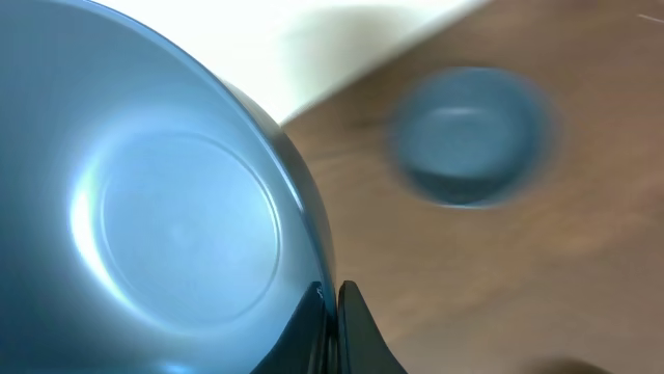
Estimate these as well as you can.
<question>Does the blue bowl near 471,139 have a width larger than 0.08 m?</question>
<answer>Yes</answer>
